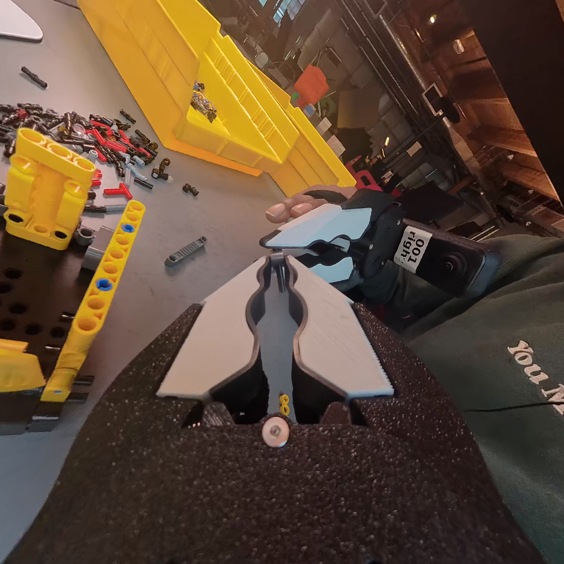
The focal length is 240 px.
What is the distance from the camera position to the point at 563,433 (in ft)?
0.54

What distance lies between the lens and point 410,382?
67 millimetres

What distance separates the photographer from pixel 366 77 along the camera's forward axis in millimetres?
4448

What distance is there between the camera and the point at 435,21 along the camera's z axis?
386.0 cm

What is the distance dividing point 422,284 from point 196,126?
0.38 meters

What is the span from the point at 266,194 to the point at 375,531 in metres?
0.44

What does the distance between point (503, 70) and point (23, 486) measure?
4663mm

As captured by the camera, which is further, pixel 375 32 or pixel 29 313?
pixel 375 32

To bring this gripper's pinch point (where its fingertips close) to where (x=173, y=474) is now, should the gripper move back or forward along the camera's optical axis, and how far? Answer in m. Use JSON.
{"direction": "back", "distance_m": 0.107}

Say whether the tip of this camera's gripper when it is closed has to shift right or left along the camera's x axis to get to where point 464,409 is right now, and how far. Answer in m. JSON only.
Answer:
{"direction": "right", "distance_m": 0.156}

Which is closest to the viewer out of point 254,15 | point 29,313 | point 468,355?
point 29,313

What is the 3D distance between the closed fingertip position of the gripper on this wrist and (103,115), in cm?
25.9

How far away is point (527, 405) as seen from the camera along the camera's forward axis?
0.18 meters

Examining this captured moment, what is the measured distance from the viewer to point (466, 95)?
4401mm

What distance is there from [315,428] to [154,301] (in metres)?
0.16

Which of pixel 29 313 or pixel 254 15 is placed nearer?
pixel 29 313

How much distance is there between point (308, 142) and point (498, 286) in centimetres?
37.2

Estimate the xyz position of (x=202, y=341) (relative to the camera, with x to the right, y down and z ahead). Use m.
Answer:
(-0.026, 0.020, 0.079)

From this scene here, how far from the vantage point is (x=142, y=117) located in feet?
0.95

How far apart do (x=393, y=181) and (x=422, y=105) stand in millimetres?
1511

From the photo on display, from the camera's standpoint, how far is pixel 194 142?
0.923ft

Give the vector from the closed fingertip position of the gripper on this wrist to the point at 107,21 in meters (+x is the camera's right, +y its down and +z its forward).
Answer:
(-0.216, -0.307, 0.140)

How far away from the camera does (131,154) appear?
0.769ft

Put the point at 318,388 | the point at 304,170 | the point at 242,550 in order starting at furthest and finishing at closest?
1. the point at 304,170
2. the point at 318,388
3. the point at 242,550

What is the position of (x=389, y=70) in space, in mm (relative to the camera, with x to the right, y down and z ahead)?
(1989, -3889, 4361)

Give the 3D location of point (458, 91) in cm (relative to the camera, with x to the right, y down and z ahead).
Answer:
(335.6, -363.0, 450.2)

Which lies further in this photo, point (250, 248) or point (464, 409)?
point (250, 248)
